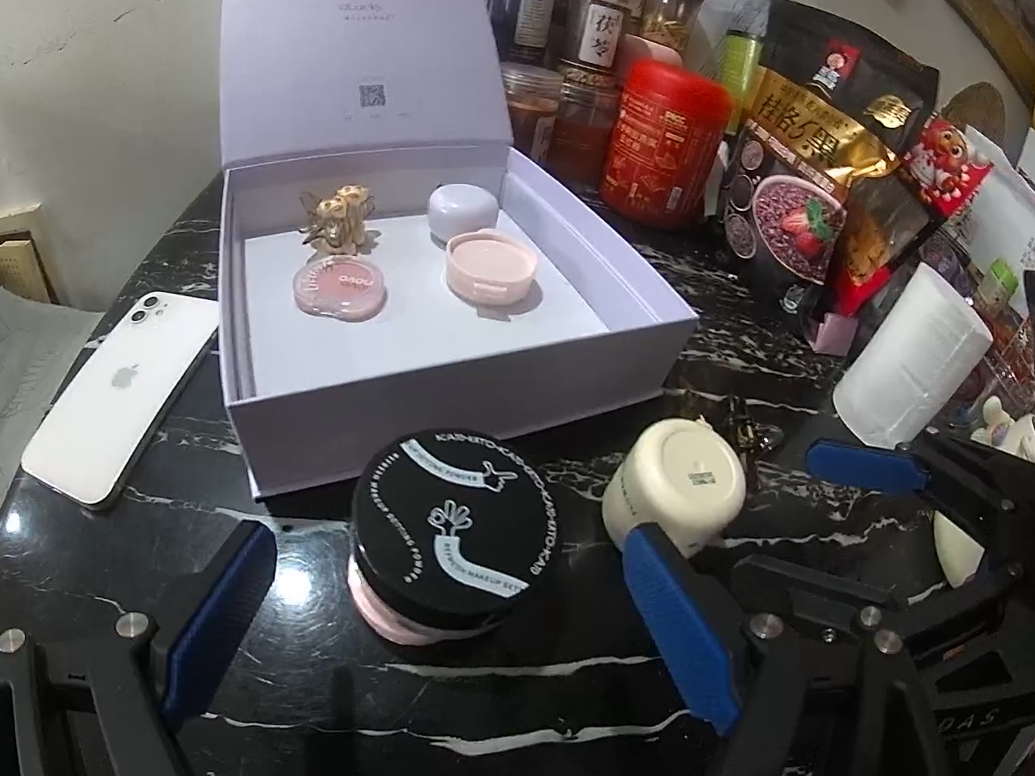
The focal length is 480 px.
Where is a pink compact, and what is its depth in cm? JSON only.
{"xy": [491, 268], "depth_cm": 28.4}
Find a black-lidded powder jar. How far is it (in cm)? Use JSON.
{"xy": [456, 523], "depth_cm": 14.1}
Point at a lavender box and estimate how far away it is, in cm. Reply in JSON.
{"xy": [351, 0], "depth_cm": 28.6}
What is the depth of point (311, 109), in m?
0.293
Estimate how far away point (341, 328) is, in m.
0.265
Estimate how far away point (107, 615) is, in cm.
14.4
